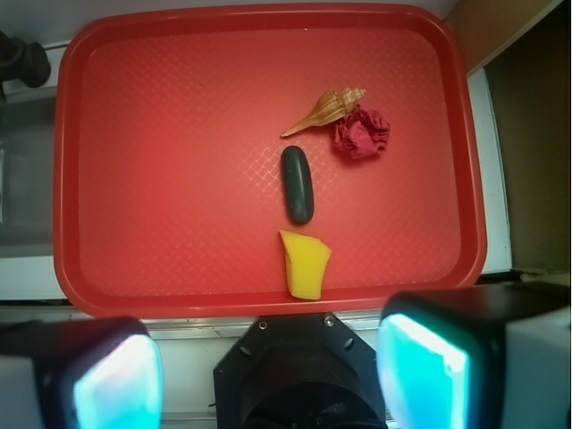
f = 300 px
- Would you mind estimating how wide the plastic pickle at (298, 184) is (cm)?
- Close to 2.6 cm.
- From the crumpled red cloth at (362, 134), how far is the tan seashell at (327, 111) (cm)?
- Somewhere around 3.7 cm.
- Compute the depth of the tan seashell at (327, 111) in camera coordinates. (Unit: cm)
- Close to 25.7 cm.
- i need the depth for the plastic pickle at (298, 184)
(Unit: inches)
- It's 10.3 in away.
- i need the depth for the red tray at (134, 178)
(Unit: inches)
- Around 10.8 in.
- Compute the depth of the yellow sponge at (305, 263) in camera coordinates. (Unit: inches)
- Estimated at 9.7 in.
